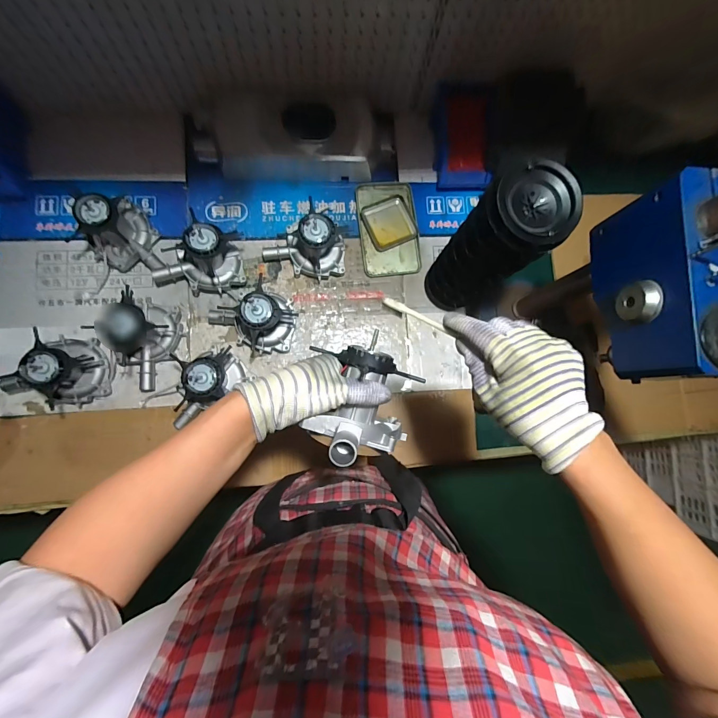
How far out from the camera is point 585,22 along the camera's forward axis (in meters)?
0.60

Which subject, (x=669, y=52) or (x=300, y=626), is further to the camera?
(x=669, y=52)

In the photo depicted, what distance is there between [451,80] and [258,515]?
2.807 feet

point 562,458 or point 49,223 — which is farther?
point 49,223

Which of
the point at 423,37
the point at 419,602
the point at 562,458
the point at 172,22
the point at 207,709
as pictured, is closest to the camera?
the point at 207,709

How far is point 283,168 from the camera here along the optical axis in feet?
2.24

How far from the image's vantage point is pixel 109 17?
1.700 ft

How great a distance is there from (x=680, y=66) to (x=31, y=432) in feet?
4.71

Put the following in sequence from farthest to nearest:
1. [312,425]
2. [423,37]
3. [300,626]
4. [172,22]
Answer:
[423,37]
[172,22]
[312,425]
[300,626]

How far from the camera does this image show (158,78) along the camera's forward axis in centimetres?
61.7

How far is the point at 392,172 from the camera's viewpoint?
0.71 m

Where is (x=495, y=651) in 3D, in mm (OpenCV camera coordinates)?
(70, 152, 177)

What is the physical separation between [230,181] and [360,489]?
2.061 feet

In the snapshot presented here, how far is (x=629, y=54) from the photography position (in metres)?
0.68

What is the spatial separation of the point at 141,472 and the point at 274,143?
0.64 m

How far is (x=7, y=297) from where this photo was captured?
2.056ft

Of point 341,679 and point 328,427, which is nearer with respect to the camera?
point 341,679

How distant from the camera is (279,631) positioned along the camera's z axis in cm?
16.6

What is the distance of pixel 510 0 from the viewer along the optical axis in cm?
55.0

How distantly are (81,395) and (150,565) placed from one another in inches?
18.01

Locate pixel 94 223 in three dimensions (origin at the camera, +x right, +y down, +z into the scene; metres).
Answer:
(-0.434, -0.222, 0.559)

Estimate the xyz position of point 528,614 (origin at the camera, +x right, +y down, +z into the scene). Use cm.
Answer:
(10.8, 16.2, 21.7)

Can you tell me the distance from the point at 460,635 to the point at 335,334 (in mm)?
539
